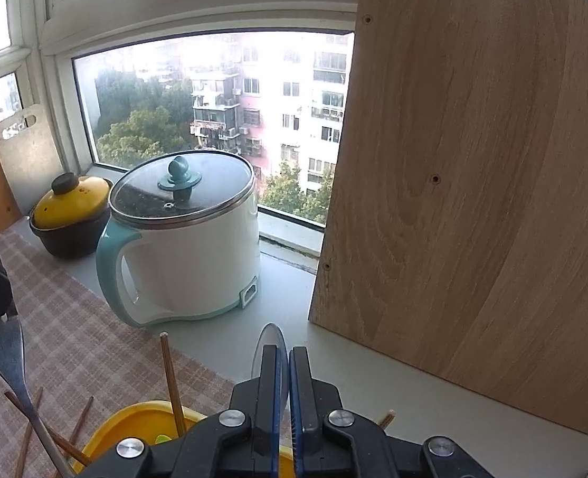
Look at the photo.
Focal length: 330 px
The camera sees the spot at x=466, y=403 at a depth of 29.3 centimeters.
The camera sees the spot at x=500, y=99 at a depth of 19.8 centimeters.
The camera sees the spot at x=81, y=40 at a depth of 40.9 centimeters.
